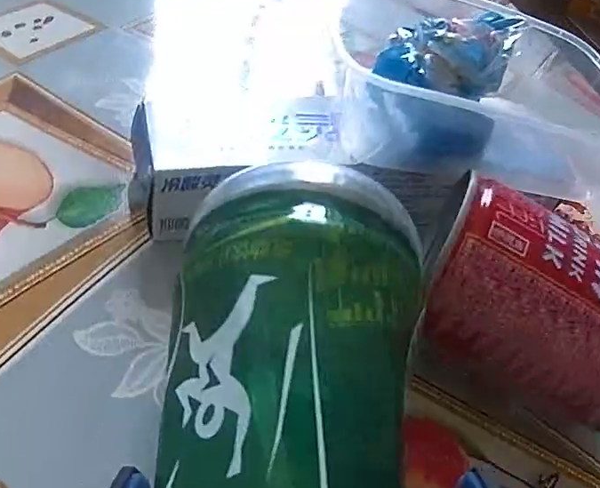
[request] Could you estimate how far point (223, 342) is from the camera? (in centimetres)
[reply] roughly 11.6 centimetres
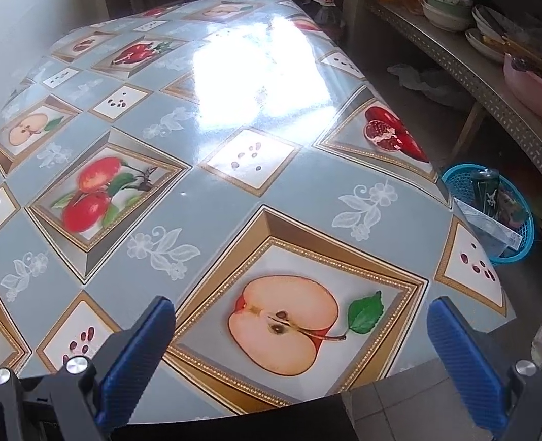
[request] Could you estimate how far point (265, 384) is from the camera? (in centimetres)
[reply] roughly 16.7 centimetres
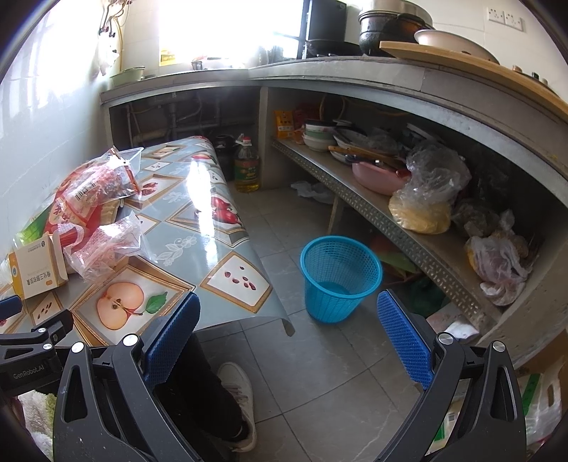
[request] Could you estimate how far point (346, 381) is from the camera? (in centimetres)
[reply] roughly 53.8 centimetres
